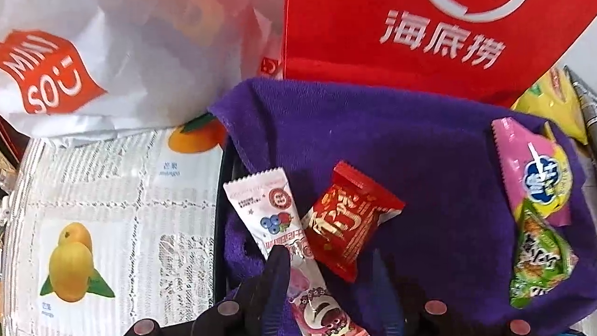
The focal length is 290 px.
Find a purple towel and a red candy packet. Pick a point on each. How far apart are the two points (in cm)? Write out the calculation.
Purple towel: at (428, 148), depth ≈ 23.5 cm
Red candy packet: at (355, 205), depth ≈ 18.1 cm
Gap in the image plane ≈ 8.0 cm
Depth gap = 23.5 - 18.1 = 5.4 cm
Total distance = sqrt(gap in the image plane^2 + depth gap^2) = sqrt(8.0^2 + 5.4^2) = 9.7 cm
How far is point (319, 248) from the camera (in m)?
0.17
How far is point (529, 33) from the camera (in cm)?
15.5
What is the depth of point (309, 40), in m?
0.18
